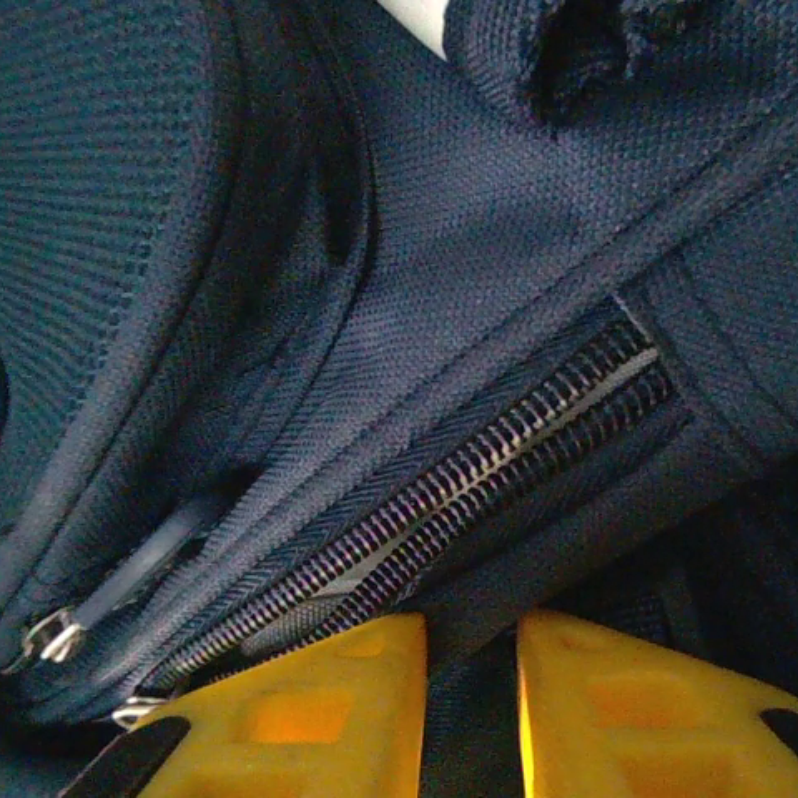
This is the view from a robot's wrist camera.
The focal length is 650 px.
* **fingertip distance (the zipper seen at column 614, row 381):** 5 centimeters
